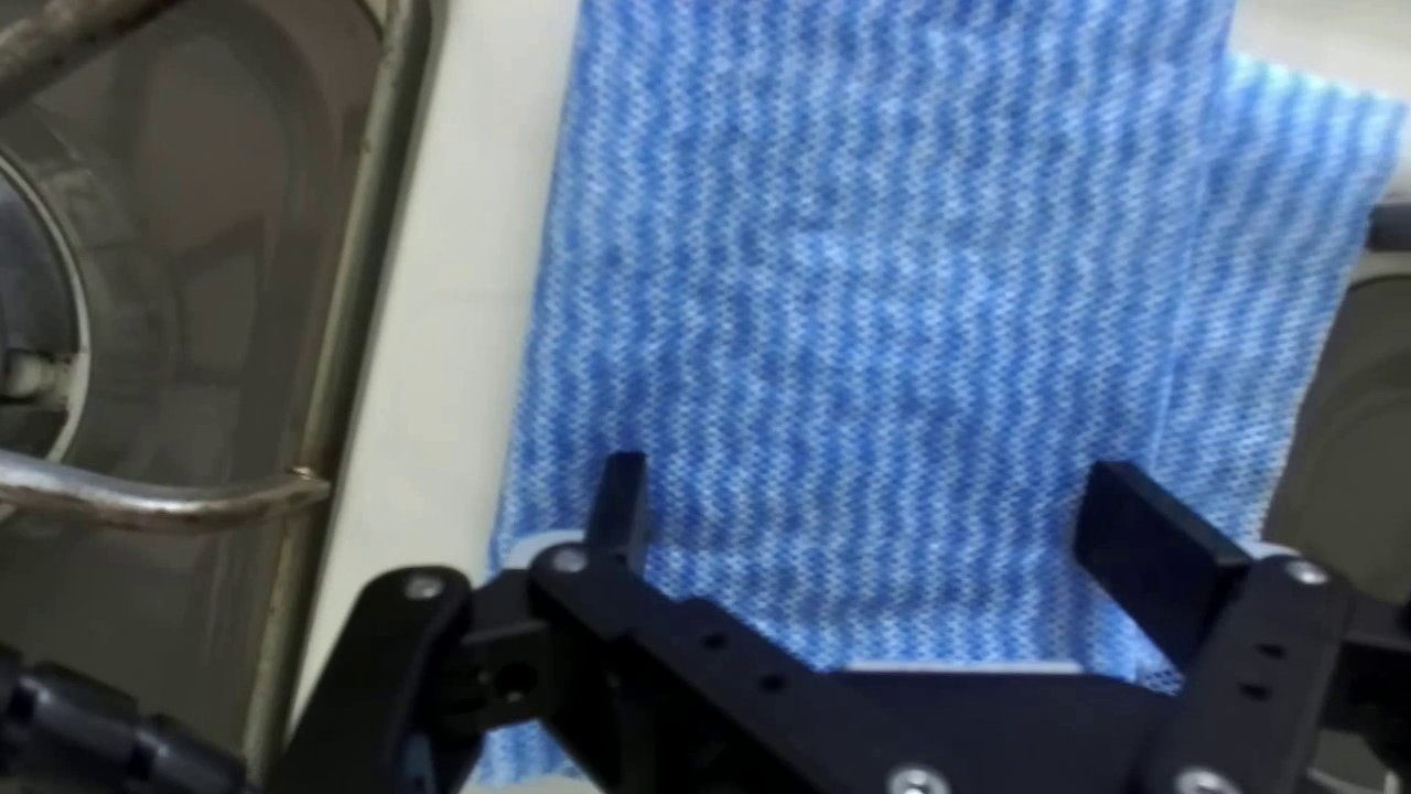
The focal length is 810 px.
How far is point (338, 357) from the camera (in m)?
0.157
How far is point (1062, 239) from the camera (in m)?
0.151
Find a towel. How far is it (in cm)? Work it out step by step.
Pixel: (860, 265)
Edge pixels: (543, 251), (1308, 380)
Size in the image = sqrt((1308 - 543)^2 + (380 - 251)^2) = 776 px
True size: about 14.7 cm
Depth = focal length * true size / size in the image = 810 * 14.7 / 776 = 15.3 cm
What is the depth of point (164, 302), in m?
0.169
